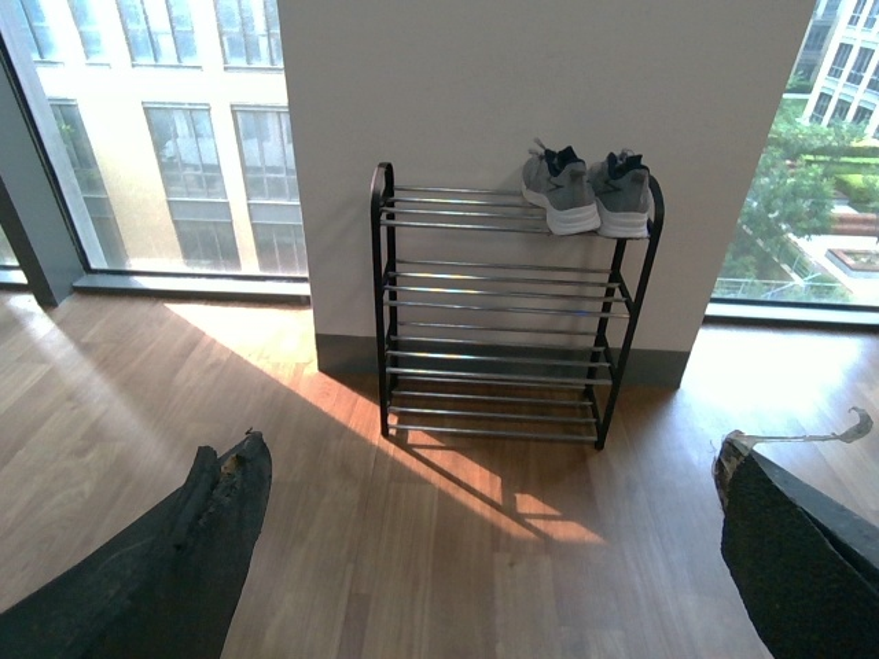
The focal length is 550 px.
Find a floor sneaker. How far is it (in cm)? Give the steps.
Pixel: (554, 175)
Opposite edges: (545, 146), (569, 233)
Span in pixels = √((569 - 545)² + (233 - 146)²) = 90 px
Actual span ≈ 15.0 cm
Depth = focal length · actual span / span in pixels = 550 · 15.0 / 90 = 91.7 cm
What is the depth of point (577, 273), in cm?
117.8
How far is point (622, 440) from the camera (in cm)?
110.1
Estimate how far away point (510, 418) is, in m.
1.145
